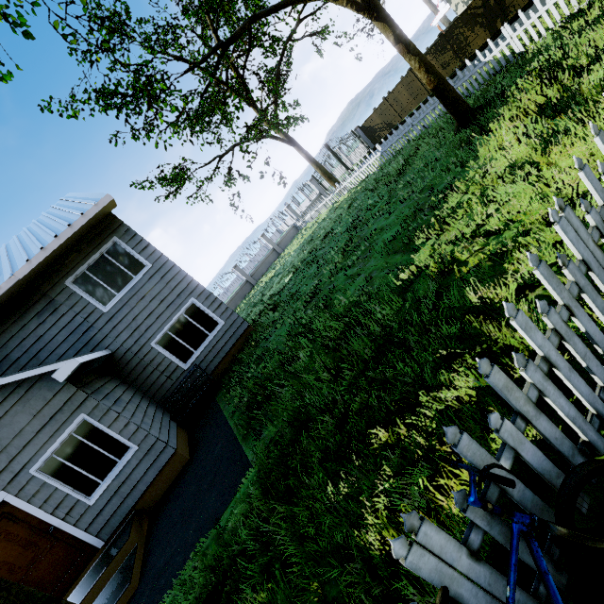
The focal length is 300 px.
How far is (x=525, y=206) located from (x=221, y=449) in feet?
21.4

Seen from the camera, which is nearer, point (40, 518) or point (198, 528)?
point (198, 528)

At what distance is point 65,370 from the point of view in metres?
6.14

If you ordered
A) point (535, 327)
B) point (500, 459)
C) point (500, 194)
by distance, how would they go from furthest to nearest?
point (500, 194) → point (535, 327) → point (500, 459)

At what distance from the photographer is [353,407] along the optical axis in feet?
12.4

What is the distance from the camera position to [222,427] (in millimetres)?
7008

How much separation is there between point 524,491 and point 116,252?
36.0 feet

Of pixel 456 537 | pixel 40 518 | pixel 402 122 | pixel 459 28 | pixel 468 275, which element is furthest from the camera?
pixel 402 122

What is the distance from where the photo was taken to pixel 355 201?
546 inches

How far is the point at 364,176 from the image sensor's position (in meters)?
16.1

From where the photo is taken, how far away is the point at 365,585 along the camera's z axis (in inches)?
89.7

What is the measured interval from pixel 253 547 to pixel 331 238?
34.8ft

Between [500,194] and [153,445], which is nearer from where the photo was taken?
[500,194]

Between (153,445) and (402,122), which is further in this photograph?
(402,122)

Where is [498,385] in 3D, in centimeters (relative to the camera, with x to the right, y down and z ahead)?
(99, 42, 151)

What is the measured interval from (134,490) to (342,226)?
10.5 meters

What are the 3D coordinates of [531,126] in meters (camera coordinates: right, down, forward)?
(3.74, -2.85, 4.91)

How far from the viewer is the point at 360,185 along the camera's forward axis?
1555 centimetres

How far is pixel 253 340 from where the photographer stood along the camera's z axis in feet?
31.9

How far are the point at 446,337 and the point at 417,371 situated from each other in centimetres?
51

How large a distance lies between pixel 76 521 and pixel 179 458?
7.08ft

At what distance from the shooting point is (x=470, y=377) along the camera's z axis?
2654 millimetres

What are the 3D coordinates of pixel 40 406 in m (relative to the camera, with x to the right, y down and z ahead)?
(-5.34, 2.13, 6.16)
